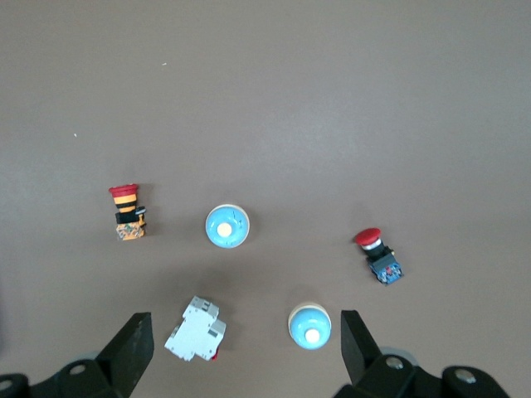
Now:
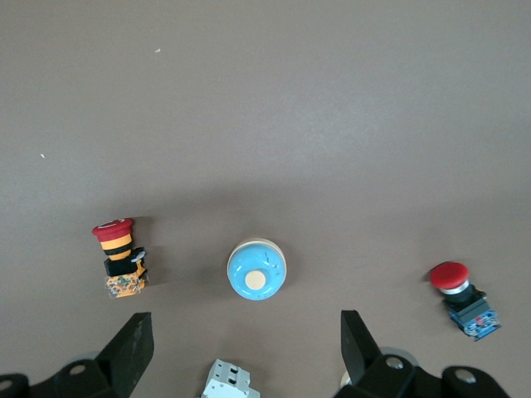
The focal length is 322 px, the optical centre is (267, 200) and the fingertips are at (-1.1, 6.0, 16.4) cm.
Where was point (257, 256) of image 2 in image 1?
[227, 214]
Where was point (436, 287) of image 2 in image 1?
[359, 245]
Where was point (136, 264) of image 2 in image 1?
[138, 217]
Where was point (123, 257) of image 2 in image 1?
[129, 210]
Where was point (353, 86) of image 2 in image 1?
[303, 96]
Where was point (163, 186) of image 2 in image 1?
[162, 161]
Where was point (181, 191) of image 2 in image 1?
[175, 166]
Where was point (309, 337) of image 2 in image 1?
[265, 281]
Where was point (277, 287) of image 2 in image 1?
[241, 239]
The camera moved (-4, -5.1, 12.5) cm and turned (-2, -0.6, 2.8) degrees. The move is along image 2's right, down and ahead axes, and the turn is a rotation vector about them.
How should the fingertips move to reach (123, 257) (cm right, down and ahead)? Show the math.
Match in image 1: (129, 210)
Lens distortion: small
Without the rotation = (129, 210) rotated by (2, 0.6, -2.8) degrees = (133, 205)
Shift in y = 205 - 257 = -52 px
Pixels from centre = 205 - 200 = 5 px
Depth = (focal length * move down - pixels from centre * move ahead) / shift = (322 * (-5.1) - 5 * 12.5) / (-52) = (-1642.2 - 62.5) / (-52) = -1704.7 / (-52) = 32.8 cm
Right of the camera = (x - centre x) * depth / focal length = (123 - 267) * 32.8 / 322 = -14.7 cm
Down from the camera = (y - centre y) * depth / focal length = (257 - 200) * 32.8 / 322 = 5.8 cm
From the fingertips = (right, down, depth) - fingertips = (-14.7, 5.8, 32.8) - (-1.1, 6.0, 16.4) = (-13.6, -0.2, 16.4) cm
Between the fingers? no
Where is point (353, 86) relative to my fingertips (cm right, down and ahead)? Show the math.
Match in image 1: (303, 96)
Lens distortion: small
Without the rotation = (303, 96) rotated by (2, 0.6, -2.8) degrees = (301, 82)
Shift in x = 301 - 353 = -52 px
Pixels from centre = 301 - 267 = 34 px
Depth = (focal length * move right - pixels from centre * move ahead) / shift = (322 * (-4) - 34 * 12.5) / (-52) = (-1288 - 425) / (-52) = -1713 / (-52) = 32.9 cm
Right of the camera = (x - centre x) * depth / focal length = (353 - 267) * 32.9 / 322 = 8.8 cm
Down from the camera = (y - centre y) * depth / focal length = (86 - 200) * 32.9 / 322 = -11.6 cm
From the fingertips = (right, down, depth) - fingertips = (8.8, -11.6, 32.9) - (-1.1, 6.0, 16.4) = (9.9, -17.6, 16.5) cm
Between the fingers? no
